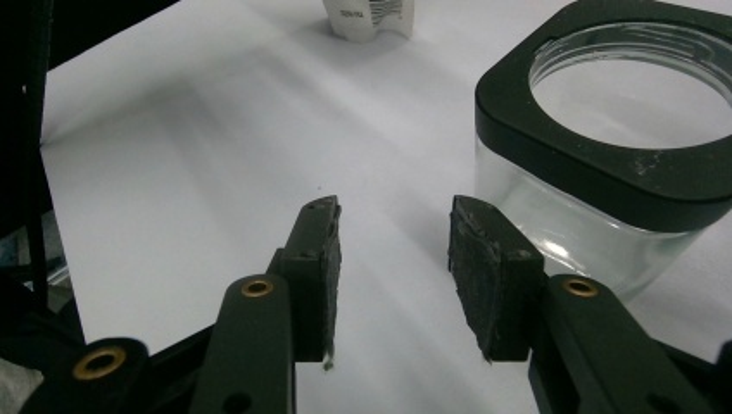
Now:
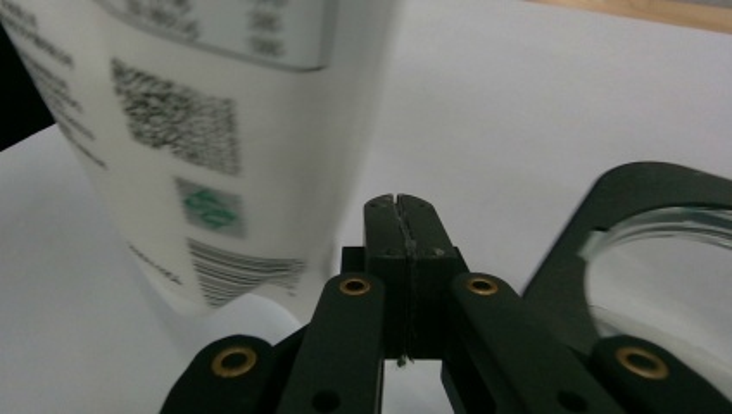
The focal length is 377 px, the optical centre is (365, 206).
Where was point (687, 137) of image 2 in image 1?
hidden
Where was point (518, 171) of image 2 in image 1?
hidden
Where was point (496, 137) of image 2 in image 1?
[515, 31]
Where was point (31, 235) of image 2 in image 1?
[122, 108]
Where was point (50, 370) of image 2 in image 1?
[145, 193]
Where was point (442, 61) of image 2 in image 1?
out of view
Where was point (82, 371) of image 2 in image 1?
[167, 195]
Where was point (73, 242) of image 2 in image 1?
[153, 113]
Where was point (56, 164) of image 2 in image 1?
[135, 57]
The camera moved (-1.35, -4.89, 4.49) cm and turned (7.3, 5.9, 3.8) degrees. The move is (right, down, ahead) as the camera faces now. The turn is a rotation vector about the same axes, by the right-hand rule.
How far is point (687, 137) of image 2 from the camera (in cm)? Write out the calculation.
Same point in image 1: hidden, so can't triangulate
Depth by eye ≈ 20.8 cm
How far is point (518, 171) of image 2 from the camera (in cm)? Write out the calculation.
Same point in image 1: hidden, so can't triangulate
Depth by eye ≈ 21.4 cm
